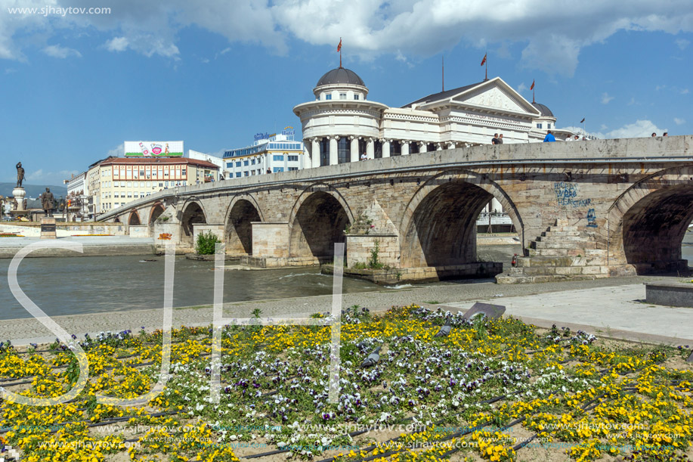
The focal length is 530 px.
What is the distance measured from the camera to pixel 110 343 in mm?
6363

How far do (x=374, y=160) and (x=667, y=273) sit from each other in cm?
1036

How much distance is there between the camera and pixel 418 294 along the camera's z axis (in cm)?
1063

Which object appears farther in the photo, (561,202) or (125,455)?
(561,202)

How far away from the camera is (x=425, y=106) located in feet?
165

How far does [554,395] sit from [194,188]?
33.6 metres

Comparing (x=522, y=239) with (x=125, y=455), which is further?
(x=522, y=239)

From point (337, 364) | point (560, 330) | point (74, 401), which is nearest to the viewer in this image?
point (74, 401)

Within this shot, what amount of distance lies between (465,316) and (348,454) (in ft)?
13.2

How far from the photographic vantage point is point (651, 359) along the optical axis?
516 centimetres

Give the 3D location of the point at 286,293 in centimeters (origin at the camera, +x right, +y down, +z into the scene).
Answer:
(-190, 198, 1681)

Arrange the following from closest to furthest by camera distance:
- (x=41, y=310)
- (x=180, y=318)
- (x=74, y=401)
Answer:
(x=74, y=401) → (x=180, y=318) → (x=41, y=310)

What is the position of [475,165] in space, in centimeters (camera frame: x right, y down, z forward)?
(398, -200, 1625)

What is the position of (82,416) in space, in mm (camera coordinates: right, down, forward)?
(-2141, 1503, 4277)

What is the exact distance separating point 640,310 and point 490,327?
2727 mm

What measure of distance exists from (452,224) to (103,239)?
27.2 metres

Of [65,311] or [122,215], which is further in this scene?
[122,215]

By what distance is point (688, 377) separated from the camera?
465 centimetres

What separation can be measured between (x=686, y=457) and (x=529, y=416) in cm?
104

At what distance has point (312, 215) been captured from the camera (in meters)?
26.0

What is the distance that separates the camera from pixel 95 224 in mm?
47438

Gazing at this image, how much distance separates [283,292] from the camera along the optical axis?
17000 millimetres

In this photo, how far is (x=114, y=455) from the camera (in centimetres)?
371
